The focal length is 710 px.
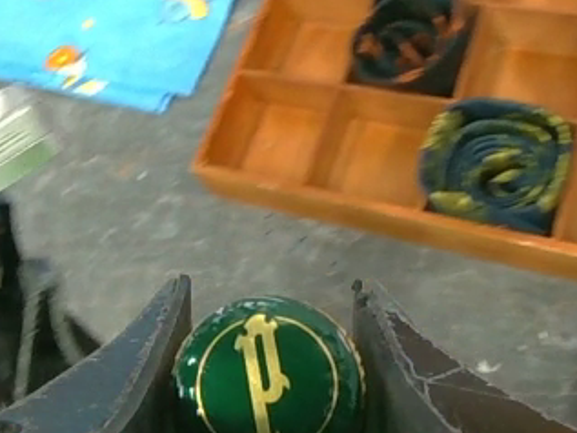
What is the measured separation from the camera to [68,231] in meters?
0.592

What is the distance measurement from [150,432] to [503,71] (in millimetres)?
496

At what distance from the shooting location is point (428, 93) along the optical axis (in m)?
0.490

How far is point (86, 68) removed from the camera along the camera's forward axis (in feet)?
2.132

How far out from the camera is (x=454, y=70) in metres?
0.485

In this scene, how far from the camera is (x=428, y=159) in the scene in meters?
0.453

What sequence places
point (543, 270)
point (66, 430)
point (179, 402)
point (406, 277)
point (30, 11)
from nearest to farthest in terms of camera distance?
1. point (66, 430)
2. point (179, 402)
3. point (543, 270)
4. point (406, 277)
5. point (30, 11)

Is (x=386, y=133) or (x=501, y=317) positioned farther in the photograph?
(x=386, y=133)

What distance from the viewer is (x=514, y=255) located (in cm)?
45.1

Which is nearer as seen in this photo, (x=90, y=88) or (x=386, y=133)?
(x=386, y=133)

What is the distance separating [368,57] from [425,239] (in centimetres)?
13.5

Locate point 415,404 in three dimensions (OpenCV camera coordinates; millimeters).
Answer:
(15, 22, 84)

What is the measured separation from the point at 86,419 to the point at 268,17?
1.707ft

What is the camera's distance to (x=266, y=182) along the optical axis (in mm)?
497

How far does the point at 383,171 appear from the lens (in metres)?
0.525

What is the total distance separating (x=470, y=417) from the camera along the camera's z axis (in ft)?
0.259

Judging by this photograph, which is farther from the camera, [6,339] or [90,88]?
[90,88]

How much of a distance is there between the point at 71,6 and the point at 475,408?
682 millimetres

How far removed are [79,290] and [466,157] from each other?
0.316 m

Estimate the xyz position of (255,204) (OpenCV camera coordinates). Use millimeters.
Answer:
(-25, -9, 547)

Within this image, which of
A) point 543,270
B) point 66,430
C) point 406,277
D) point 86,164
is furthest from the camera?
point 86,164

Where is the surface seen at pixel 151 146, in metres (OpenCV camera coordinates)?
(-0.115, -0.059, 0.602)

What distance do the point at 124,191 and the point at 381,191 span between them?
216 mm
